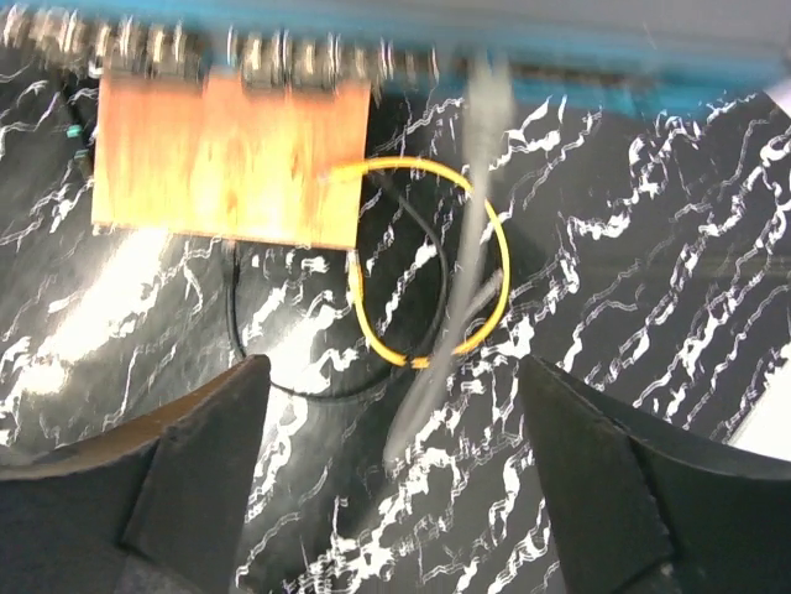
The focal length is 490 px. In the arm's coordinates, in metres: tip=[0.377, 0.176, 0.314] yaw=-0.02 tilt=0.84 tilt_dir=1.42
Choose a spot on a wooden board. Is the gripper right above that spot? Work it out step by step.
Wooden board: at (226, 161)
Spot straight below the gripper: (353, 312)
Gap right in the image ~ -0.108 m
Gap up in the image ~ 0.131 m
Image right, in the arm's axes = (cos(yaw), sin(yaw)) = (cos(-0.02), sin(-0.02)) = (1.000, -0.020)
Image up, in the arm's axes = (-sin(yaw), cos(yaw)) = (0.020, 1.000)
Move = gap right * image right + gap up * image up = -0.108 * (1.000, -0.020) + 0.131 * (0.020, 1.000) = (-0.105, 0.133) m
Target = tip + move = (0.377, 0.176) + (-0.105, 0.133) = (0.272, 0.309) m
Length of the move = sqrt((-0.105)**2 + 0.133**2) = 0.169 m
Lined up (within 0.02 m)? 0.169 >= 0.02, so no
